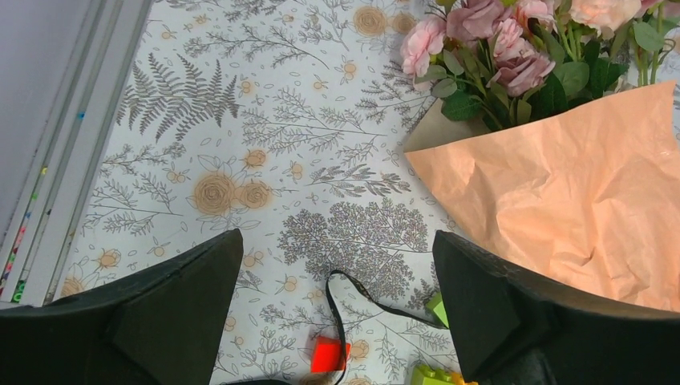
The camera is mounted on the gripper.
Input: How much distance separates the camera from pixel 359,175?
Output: 14.5in.
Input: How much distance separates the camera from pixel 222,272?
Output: 5.0in.
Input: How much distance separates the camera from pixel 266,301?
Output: 13.4in.
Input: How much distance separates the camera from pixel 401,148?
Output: 14.9in.
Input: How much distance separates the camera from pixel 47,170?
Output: 14.3in.
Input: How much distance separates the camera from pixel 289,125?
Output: 14.6in.
